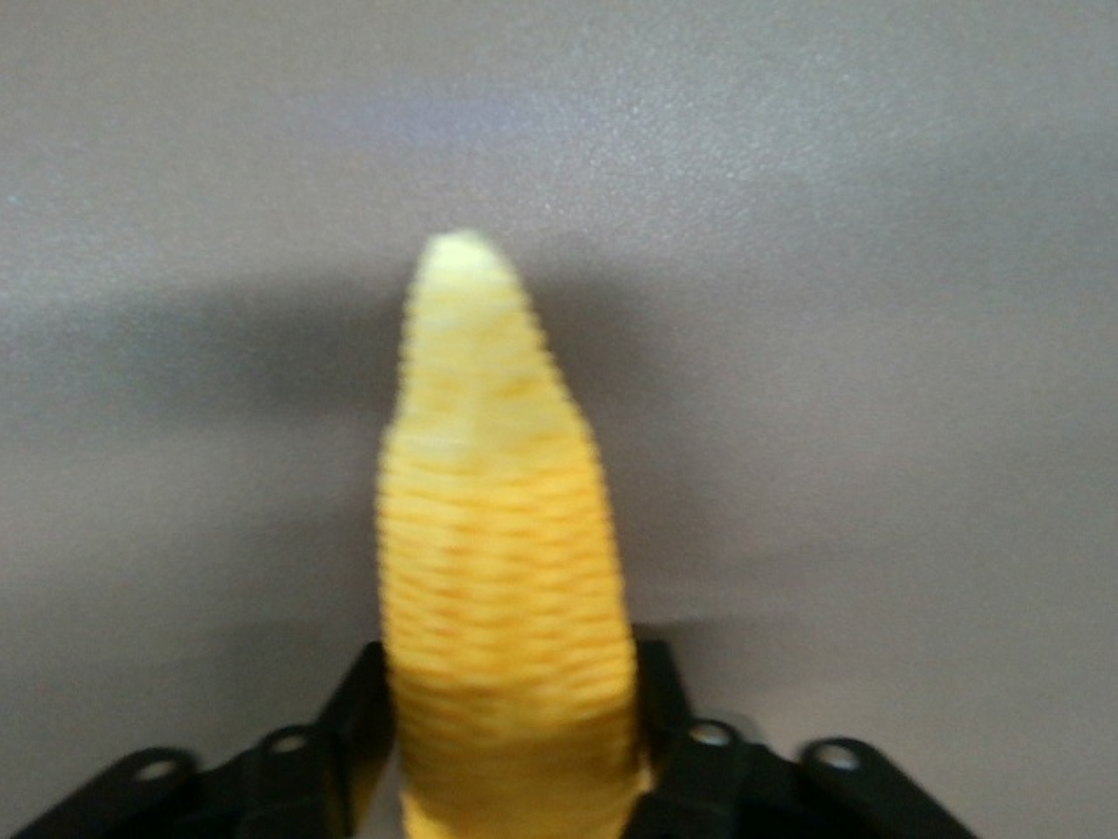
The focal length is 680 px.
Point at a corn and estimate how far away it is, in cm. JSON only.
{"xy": [502, 598], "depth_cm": 11.7}
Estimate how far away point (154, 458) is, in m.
0.143
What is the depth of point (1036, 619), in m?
0.159
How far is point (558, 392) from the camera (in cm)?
12.2
